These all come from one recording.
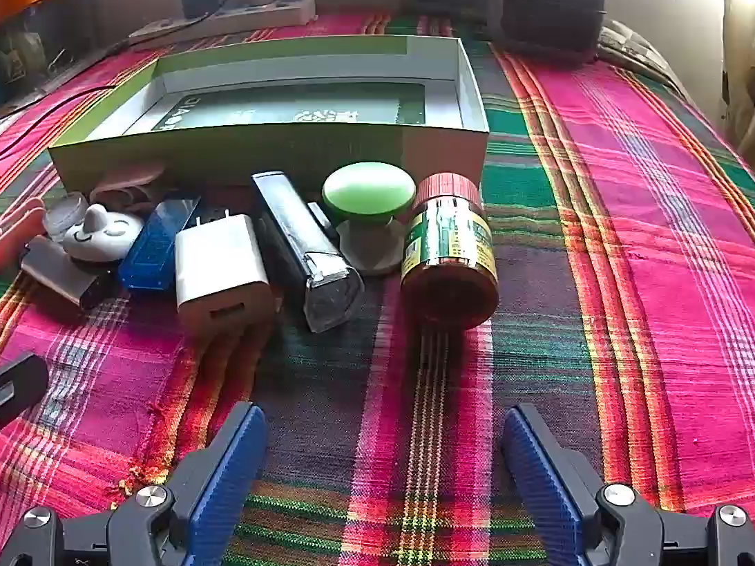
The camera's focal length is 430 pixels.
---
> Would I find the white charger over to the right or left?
left
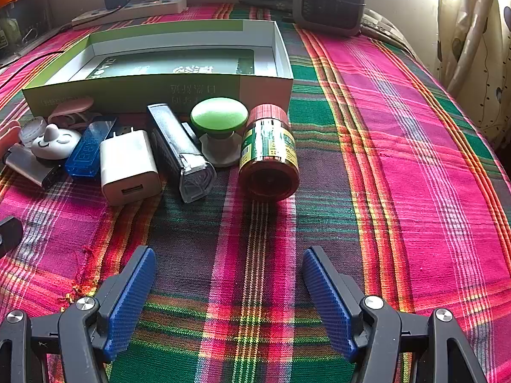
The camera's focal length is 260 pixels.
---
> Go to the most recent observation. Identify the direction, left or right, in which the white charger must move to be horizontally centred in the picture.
right
